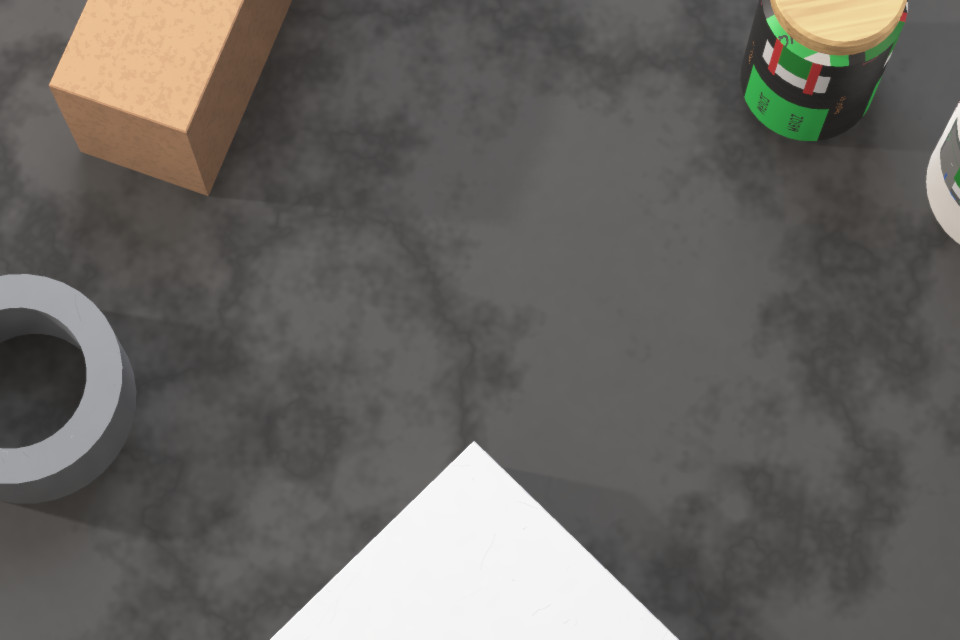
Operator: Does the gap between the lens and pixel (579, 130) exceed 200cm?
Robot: nope
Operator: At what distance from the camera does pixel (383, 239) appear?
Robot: approx. 123cm
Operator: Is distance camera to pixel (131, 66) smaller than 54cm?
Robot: nope
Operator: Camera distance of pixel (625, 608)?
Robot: approx. 112cm
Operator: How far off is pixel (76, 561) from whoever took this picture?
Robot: approx. 118cm
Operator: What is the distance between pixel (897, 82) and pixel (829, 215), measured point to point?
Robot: approx. 9cm
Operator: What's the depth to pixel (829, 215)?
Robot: approx. 123cm
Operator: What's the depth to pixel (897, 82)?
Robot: approx. 125cm
